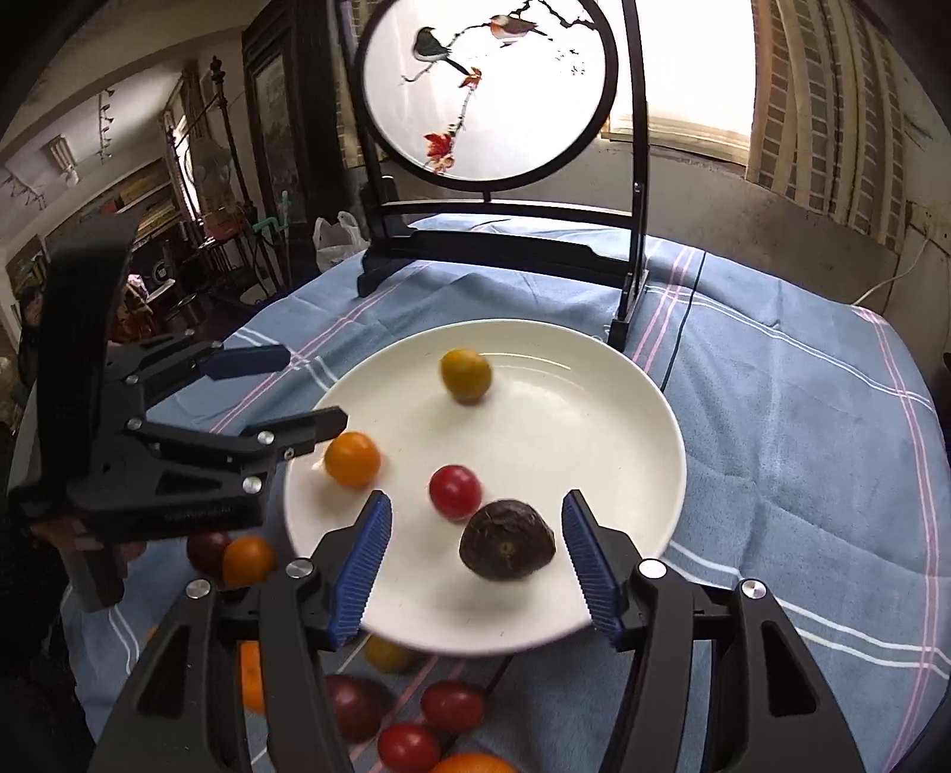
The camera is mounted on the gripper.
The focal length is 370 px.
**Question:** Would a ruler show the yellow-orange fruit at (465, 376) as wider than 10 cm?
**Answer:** nope

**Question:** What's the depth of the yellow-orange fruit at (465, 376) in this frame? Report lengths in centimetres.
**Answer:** 26.6 cm

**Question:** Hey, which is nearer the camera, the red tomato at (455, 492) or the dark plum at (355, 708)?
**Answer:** the dark plum

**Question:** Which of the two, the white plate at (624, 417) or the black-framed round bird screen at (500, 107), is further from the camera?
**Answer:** the black-framed round bird screen

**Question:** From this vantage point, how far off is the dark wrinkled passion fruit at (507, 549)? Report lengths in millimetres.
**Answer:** 166 mm

